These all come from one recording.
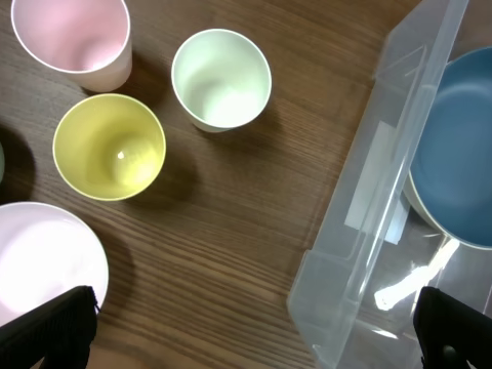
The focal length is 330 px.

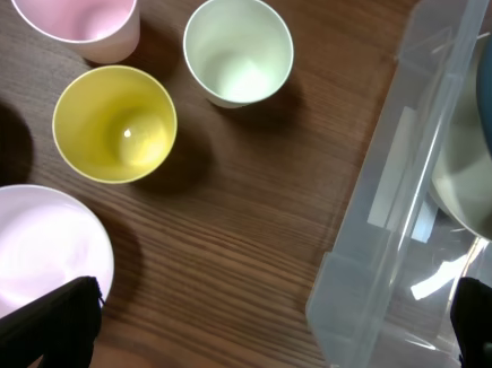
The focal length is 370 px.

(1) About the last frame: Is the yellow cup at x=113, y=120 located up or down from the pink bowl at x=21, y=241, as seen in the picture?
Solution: up
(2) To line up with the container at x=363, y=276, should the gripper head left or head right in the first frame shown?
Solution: right
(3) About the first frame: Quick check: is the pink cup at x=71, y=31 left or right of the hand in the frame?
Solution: left
